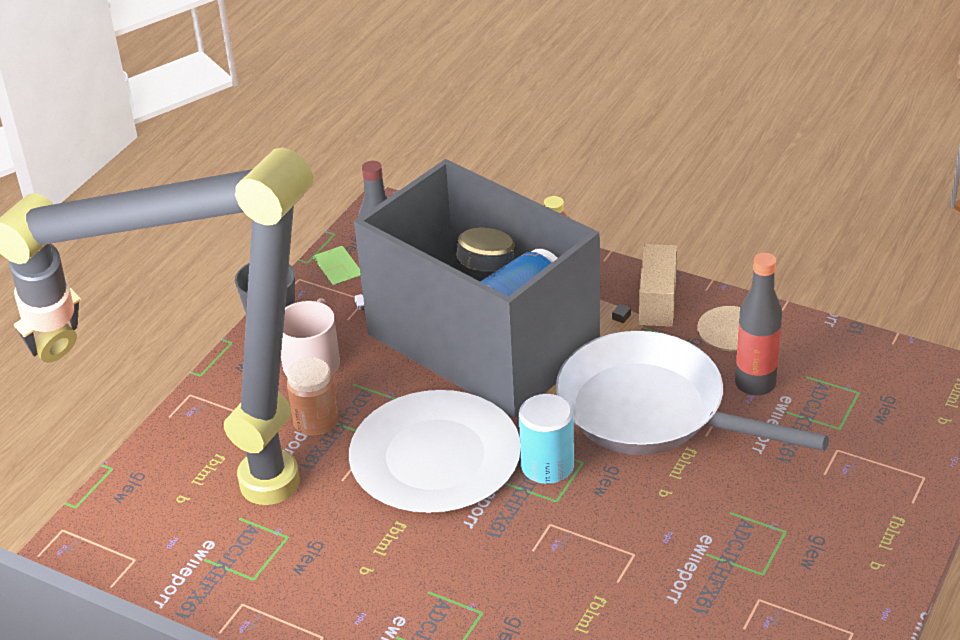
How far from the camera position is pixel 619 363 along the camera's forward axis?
253.0 centimetres

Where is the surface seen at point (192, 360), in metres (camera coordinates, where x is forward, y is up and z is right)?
(3.594, -0.086, -0.612)

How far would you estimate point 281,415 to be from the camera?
229.2 centimetres

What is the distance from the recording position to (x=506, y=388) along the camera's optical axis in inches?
95.83

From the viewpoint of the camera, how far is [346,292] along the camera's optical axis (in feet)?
8.856

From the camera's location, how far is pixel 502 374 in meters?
2.422

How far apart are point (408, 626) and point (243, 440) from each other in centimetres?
34.2

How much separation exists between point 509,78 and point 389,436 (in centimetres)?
210.0

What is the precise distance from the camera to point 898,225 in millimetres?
3826

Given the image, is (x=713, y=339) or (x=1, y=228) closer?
(x=1, y=228)

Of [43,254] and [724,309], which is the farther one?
[724,309]

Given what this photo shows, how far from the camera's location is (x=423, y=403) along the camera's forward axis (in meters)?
2.478

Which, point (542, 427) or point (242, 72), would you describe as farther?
point (242, 72)

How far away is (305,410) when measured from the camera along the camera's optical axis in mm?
2414

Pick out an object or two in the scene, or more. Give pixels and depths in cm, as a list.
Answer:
- bottle (759,331): 239.2 cm

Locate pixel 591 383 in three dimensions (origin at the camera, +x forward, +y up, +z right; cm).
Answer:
(250.3, -9.4, 16.5)

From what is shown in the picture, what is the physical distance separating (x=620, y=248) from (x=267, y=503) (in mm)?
1642

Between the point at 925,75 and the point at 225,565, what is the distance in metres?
2.669
